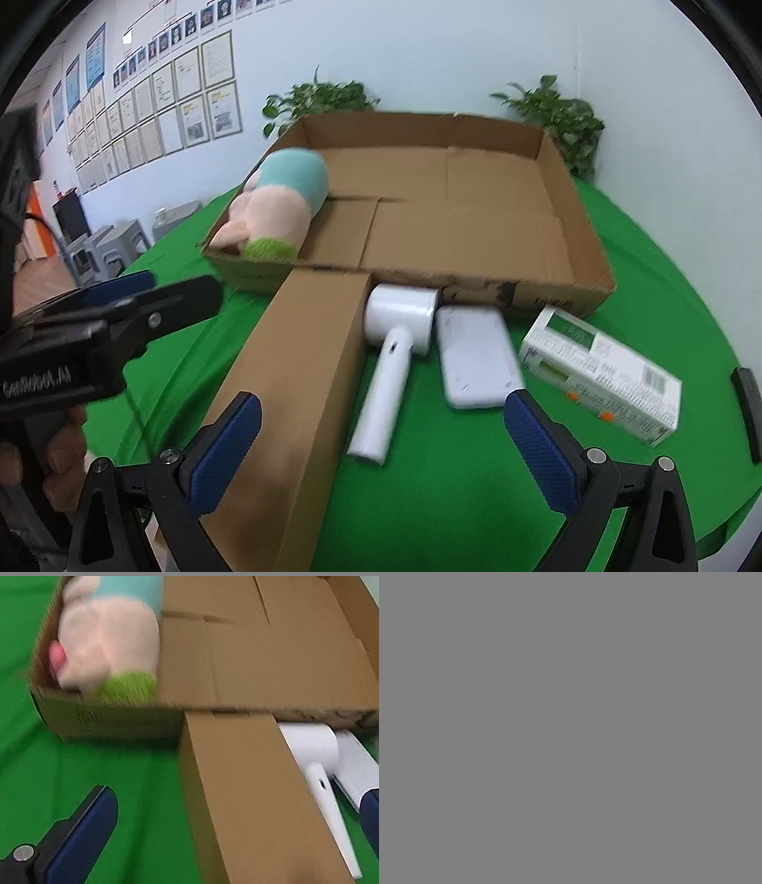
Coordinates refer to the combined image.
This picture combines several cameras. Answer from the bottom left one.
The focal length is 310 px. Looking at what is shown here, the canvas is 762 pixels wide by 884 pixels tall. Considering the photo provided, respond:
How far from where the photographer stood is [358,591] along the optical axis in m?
0.410

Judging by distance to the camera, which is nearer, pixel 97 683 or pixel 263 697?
pixel 97 683

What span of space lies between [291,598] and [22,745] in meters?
0.423

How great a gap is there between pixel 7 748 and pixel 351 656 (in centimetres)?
45.1

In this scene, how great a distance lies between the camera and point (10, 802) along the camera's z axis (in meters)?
0.226

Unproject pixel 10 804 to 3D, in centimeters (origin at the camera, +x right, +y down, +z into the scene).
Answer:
(-15.4, 6.6, 22.4)

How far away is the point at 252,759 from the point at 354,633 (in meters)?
0.343

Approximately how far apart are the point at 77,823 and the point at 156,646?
0.668 feet

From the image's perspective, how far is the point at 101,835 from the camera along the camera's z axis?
0.101 meters

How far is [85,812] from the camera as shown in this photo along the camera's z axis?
95mm

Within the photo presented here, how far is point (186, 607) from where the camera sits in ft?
1.257

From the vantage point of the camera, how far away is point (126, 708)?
24.0cm

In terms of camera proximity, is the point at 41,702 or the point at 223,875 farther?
the point at 41,702

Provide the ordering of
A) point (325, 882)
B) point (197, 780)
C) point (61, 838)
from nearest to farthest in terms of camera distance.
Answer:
point (61, 838)
point (325, 882)
point (197, 780)

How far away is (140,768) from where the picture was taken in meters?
0.275

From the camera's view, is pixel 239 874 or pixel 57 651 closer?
pixel 239 874

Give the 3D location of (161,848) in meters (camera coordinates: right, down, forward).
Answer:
(-0.023, 0.092, 0.225)

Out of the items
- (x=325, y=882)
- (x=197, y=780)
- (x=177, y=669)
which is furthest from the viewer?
(x=177, y=669)

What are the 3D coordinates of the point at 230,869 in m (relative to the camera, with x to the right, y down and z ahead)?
(0.020, 0.079, 0.160)

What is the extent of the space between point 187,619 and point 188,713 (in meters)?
0.177

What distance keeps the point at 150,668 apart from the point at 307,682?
0.204m

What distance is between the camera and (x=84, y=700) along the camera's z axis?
0.750ft

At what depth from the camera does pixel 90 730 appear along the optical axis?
266 mm
